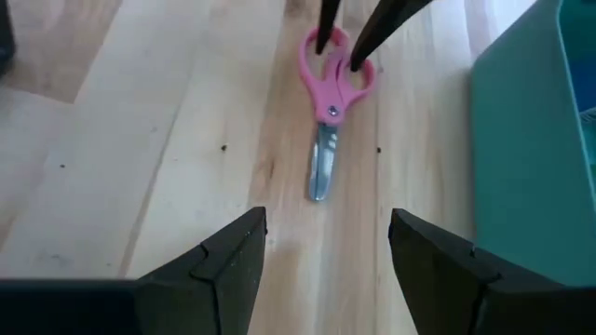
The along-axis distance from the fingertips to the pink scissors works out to 10 centimeters.
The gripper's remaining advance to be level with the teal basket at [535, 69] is 10 centimeters.
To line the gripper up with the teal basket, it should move 13 centimeters to the right and 5 centimeters up.
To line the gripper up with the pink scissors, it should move 1 centimeter to the right and 3 centimeters up.
